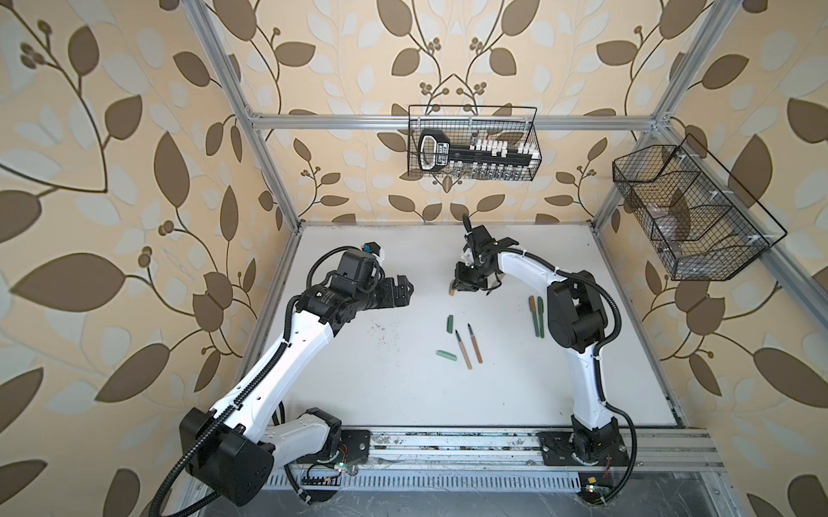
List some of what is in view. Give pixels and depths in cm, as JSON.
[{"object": "side wire basket", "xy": [703, 226], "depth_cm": 74.5}]
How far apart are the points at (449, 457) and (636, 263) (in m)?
0.81
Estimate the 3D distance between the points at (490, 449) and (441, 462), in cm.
12.2
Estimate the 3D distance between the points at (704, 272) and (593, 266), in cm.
44.5
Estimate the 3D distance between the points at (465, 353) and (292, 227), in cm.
84.7
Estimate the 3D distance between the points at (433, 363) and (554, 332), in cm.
39.0
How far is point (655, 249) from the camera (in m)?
0.74
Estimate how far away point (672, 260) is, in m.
0.65
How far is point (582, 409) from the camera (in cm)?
64.7
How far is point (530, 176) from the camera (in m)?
0.92
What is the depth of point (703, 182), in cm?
75.3
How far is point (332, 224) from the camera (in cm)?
126.7
